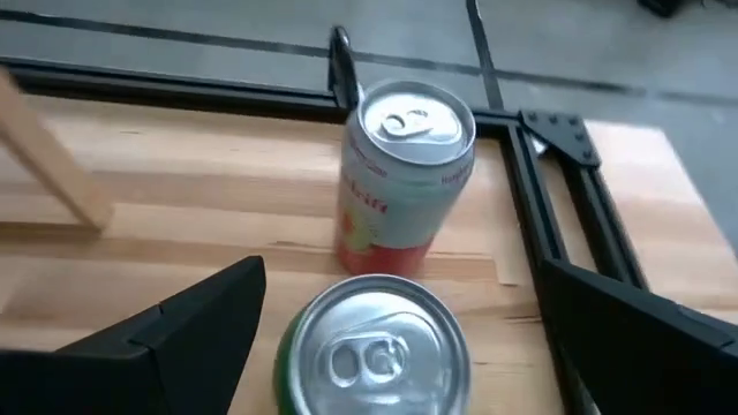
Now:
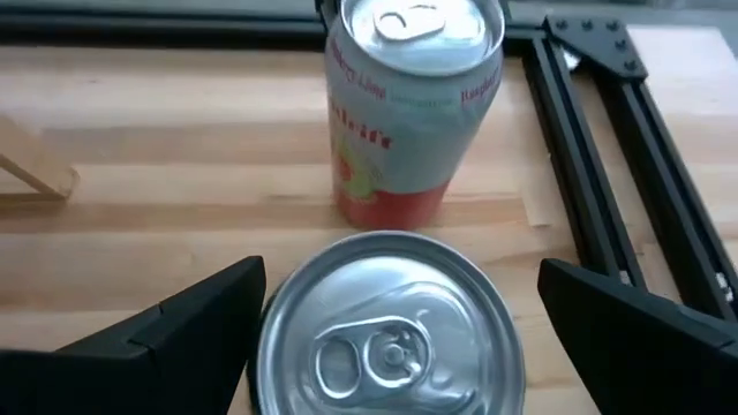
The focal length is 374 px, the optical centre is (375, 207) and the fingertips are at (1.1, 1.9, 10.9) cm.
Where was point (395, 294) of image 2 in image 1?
[386, 319]
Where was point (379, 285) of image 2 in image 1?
[375, 312]
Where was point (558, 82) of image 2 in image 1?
[528, 164]
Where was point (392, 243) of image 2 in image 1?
[385, 283]
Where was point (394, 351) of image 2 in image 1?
[383, 357]
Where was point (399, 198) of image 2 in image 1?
[390, 252]
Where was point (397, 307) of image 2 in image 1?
[387, 328]
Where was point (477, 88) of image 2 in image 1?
[454, 175]
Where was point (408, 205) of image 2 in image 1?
[397, 258]
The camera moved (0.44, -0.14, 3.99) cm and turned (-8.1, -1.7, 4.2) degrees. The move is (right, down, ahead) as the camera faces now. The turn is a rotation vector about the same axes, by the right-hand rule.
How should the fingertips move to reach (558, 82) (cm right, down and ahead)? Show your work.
Match in image 1: (528, 164)
Lens distortion: small
With the camera's turn undone = (528, 164) rotated by (8.1, 1.7, -4.2) degrees = (540, 96)
Parallax in x = 540 - 558 = -18 px
Pixels from centre = 540 - 375 = 165 px
Depth = (focal length * move right - pixels from centre * move ahead) / parallax = (374 * 0.44 - 165 * 3.99) / (-18) = (164.56 - 658.35) / (-18) = -493.79 / (-18) = 27.4 cm
Right of the camera = (x - centre x) * depth / focal length = (558 - 375) * 27.4 / 374 = 13.4 cm
Down from the camera = (y - centre y) * depth / focal length = (82 - 207) * 27.4 / 374 = -9.2 cm
Offset = (right, down, depth) - fingertips = (13.4, -9.2, 27.4) - (1.1, 1.9, 10.9) = (12.3, -11.1, 16.5) cm
Between the fingers? no
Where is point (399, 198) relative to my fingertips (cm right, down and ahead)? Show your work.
Match in image 1: (390, 252)
Lens distortion: small
With the camera's turn undone = (390, 252) rotated by (8.1, 1.7, -4.2) degrees = (402, 197)
Parallax in x = 402 - 399 = 3 px, too small to triangulate
Depth ~ 17.4 cm
Right of the camera = (x - centre x) * depth / focal length = (399 - 375) * 17.4 / 374 = 1.1 cm
Down from the camera = (y - centre y) * depth / focal length = (198 - 207) * 17.4 / 374 = -0.4 cm
Offset = (right, down, depth) - fingertips = (1.1, -0.4, 17.4) - (1.1, 1.9, 10.9) = (0.0, -2.3, 6.5) cm
Between the fingers? no
